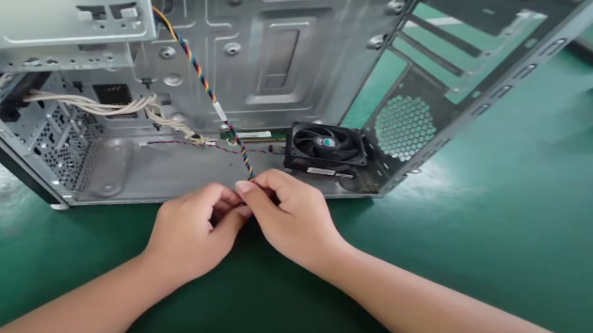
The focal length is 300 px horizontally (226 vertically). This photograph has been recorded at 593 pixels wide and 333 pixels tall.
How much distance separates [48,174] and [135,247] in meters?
0.143

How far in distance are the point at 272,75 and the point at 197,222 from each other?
0.252m

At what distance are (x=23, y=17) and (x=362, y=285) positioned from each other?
0.340m

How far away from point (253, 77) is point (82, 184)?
0.943ft

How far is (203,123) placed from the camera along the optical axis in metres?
0.419

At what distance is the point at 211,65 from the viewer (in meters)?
0.324

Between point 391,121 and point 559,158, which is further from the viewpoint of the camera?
point 559,158

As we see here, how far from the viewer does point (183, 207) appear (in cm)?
25.5

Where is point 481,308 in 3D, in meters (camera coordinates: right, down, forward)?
(0.123, 0.137, 0.293)

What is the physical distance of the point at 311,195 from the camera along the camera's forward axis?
0.954 feet

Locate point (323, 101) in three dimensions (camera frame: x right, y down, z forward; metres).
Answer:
(0.032, -0.117, 0.438)

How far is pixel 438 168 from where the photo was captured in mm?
491

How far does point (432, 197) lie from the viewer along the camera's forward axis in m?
0.451

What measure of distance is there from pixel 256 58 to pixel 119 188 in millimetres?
274

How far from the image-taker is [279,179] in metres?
0.297

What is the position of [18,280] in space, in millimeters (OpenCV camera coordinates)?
(-283, 165, 243)

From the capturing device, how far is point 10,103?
178mm

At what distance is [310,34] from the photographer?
33.1cm

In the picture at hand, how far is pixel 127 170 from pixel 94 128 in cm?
10.4
